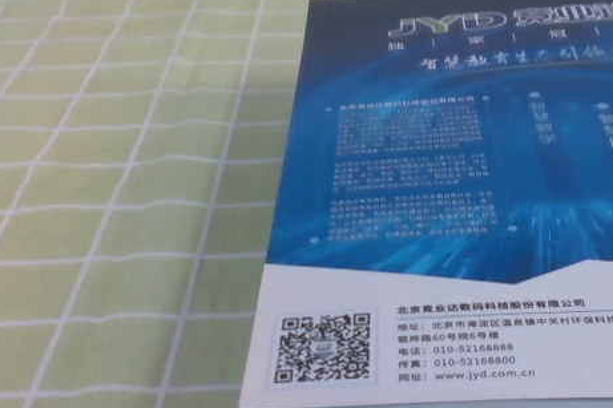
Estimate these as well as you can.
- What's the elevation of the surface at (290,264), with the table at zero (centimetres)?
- 5.8 cm.
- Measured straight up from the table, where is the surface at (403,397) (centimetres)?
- 5.7 cm.
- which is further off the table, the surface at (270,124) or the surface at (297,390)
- The surface at (297,390).
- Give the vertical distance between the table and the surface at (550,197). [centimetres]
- 6.0 cm.
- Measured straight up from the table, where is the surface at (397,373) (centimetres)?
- 5.8 cm.
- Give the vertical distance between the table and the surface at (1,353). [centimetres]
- 0.0 cm.
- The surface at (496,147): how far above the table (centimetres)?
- 6.0 cm.
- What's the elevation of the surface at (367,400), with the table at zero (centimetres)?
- 5.6 cm.
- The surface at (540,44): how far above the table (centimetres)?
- 6.1 cm.
